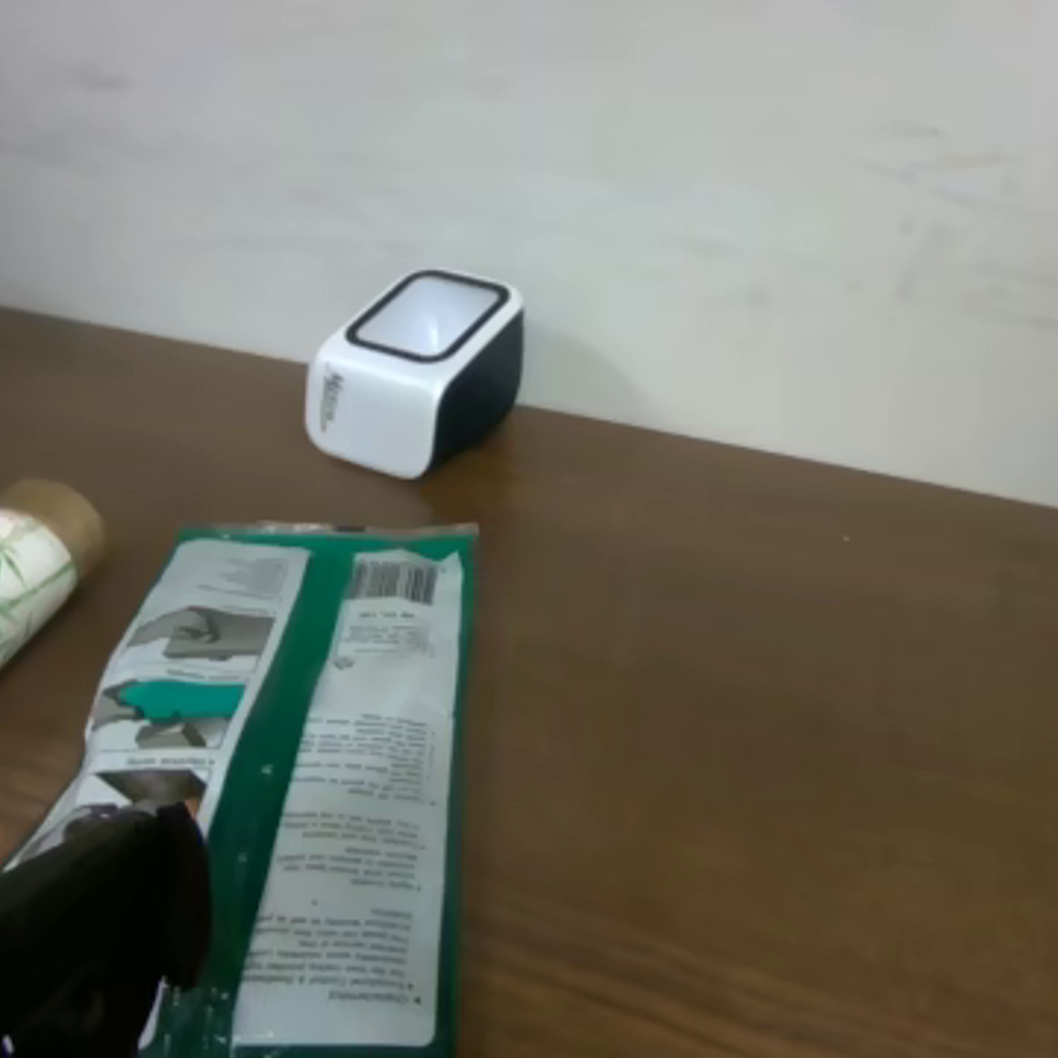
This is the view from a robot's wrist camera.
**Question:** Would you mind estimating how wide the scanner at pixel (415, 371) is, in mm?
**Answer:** 119 mm wide.

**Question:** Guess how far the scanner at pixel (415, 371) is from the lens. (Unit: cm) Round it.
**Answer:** Looks like 53 cm.

